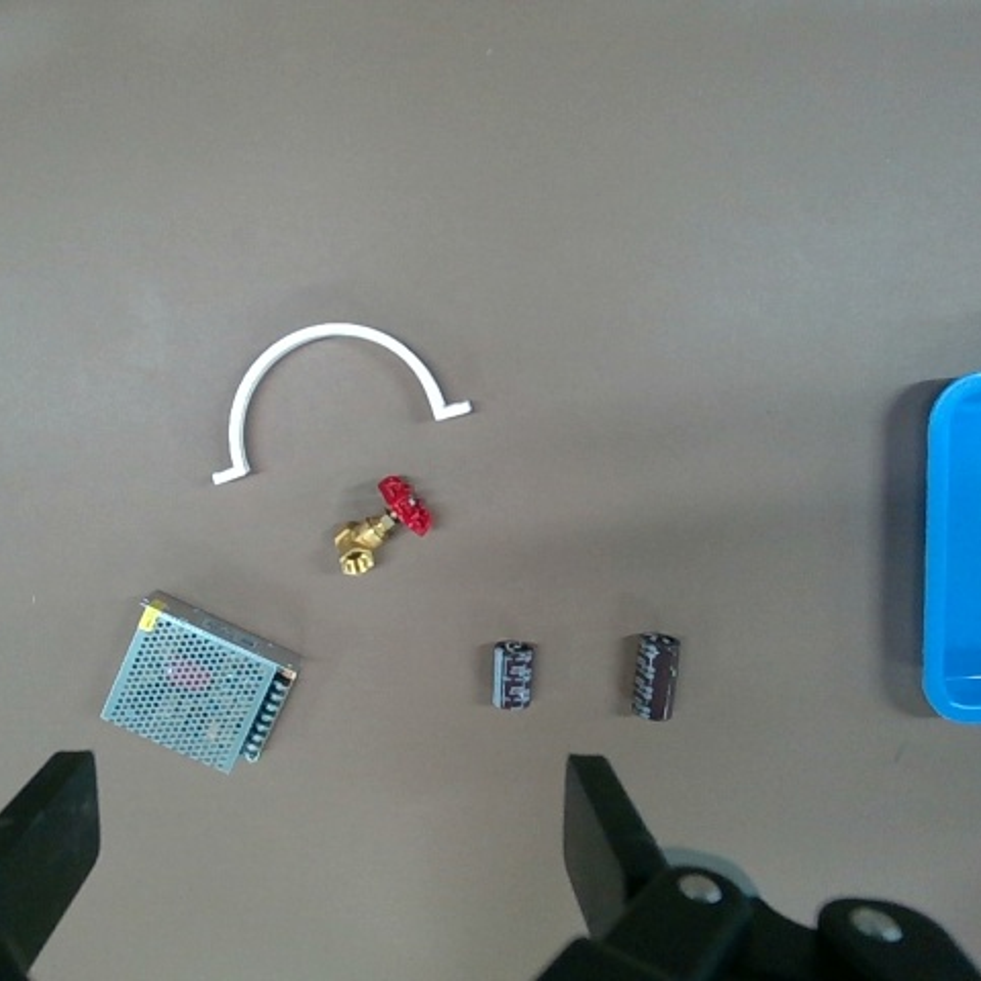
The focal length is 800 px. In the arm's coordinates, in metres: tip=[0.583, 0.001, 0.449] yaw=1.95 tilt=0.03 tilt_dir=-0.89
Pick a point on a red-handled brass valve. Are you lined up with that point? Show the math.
Red-handled brass valve: pixel (358, 540)
Going straight down, the gripper lands at: (385, 526)
Gap right in the picture ~ -0.020 m
Gap up in the picture ~ -0.010 m
Picture right, in the arm's axes = (cos(yaw), sin(yaw)) = (cos(1.95), sin(1.95)) = (-0.370, 0.929)
Picture up, in the arm's axes = (-sin(yaw), cos(yaw)) = (-0.929, -0.370)
Move = gap right * picture right + gap up * picture up = -0.020 * (-0.370, 0.929) + (-0.010) * (-0.929, -0.370) = (0.017, -0.015) m
Goal = tip + move = (0.583, 0.001) + (0.017, -0.015) = (0.600, -0.014) m
Length of the move = sqrt(0.017**2 + (-0.015)**2) = 0.023 m
Lined up (within 0.02 m)? 0.023 >= 0.02, so no
